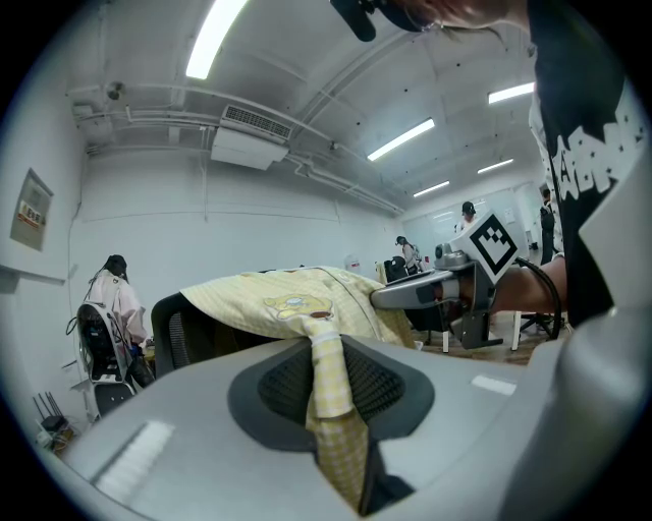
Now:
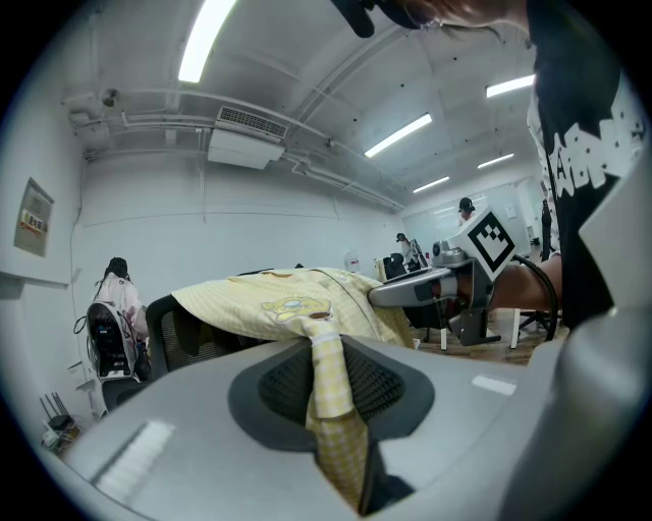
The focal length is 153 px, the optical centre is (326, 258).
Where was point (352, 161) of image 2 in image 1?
[355, 164]
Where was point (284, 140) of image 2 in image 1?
[288, 142]
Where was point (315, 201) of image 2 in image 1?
[316, 204]
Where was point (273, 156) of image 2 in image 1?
[276, 157]
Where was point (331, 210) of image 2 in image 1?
[332, 212]
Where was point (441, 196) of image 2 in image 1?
[441, 201]
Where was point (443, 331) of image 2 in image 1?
[445, 334]
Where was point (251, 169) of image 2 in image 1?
[254, 169]
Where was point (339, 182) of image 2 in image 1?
[341, 185]
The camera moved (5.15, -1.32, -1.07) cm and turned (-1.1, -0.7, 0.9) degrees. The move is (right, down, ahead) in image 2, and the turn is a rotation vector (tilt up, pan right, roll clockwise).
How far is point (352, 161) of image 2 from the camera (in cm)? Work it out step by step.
In image 1: (355, 164)
Lens distortion: too large to triangulate
Estimated depth ≈ 336.0 cm
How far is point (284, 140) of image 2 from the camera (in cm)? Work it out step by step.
In image 1: (288, 142)
Lens distortion: too large to triangulate
Estimated depth ≈ 214.8 cm
